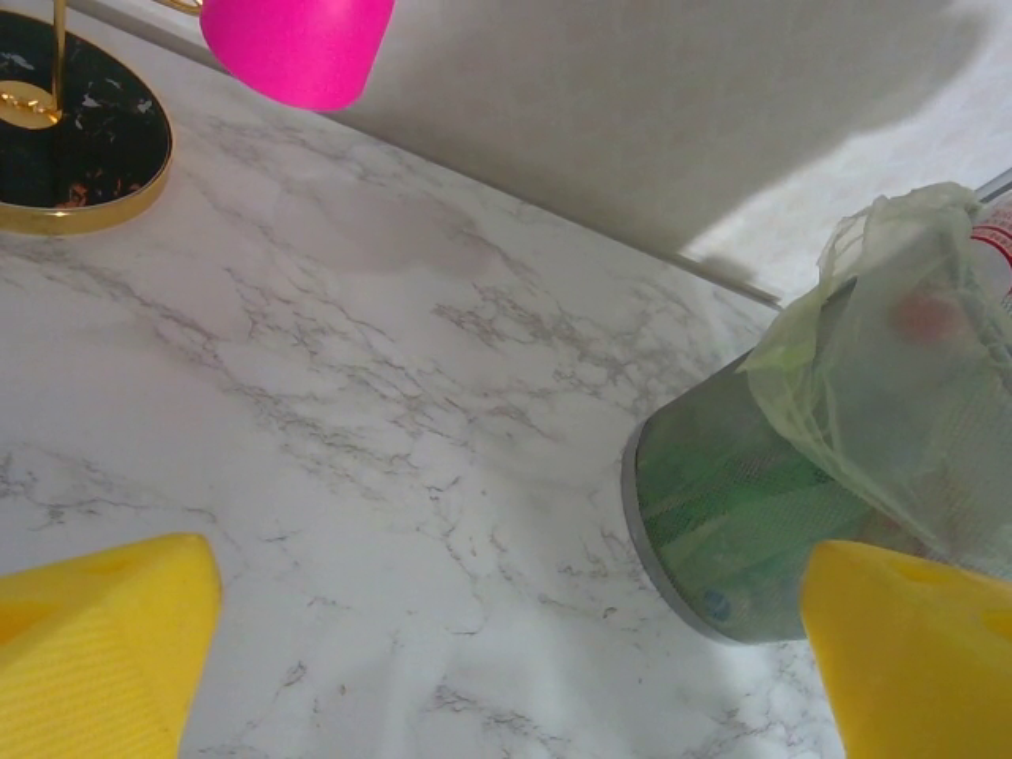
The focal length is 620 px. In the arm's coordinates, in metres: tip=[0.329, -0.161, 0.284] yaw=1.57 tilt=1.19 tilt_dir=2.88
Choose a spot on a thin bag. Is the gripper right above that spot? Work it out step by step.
Thin bag: pixel (886, 332)
Where the gripper would land: (183, 711)
Offset right in the image ~ 0.270 m
Offset up in the image ~ 0.188 m
Image right, in the arm's axes = (cos(yaw), sin(yaw)) = (cos(1.57), sin(1.57)) = (0.001, 1.000)
Image up, in the arm's axes = (-sin(yaw), cos(yaw)) = (-1.000, 0.001)
Move = offset right * image right + offset up * image up = 0.270 * (0.001, 1.000) + 0.188 * (-1.000, 0.001) = (-0.188, 0.270) m
Target = tip + move = (0.329, -0.161) + (-0.188, 0.270) = (0.141, 0.109) m
Distance to move = sqrt((-0.188)**2 + 0.270**2) = 0.329 m
Lined up (within 0.02 m)? 0.329 >= 0.02, so no
